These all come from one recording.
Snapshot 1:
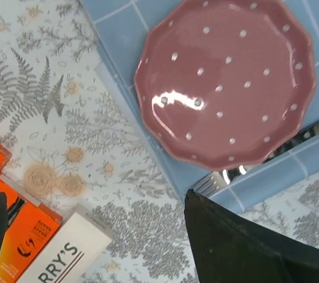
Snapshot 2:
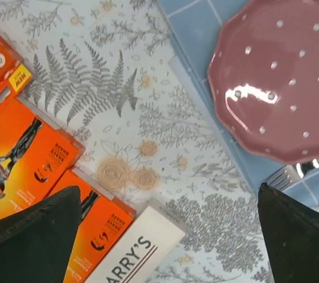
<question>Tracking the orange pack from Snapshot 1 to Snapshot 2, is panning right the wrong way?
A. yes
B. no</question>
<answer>B. no</answer>
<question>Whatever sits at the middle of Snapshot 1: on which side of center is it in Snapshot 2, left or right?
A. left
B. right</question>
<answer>B. right</answer>
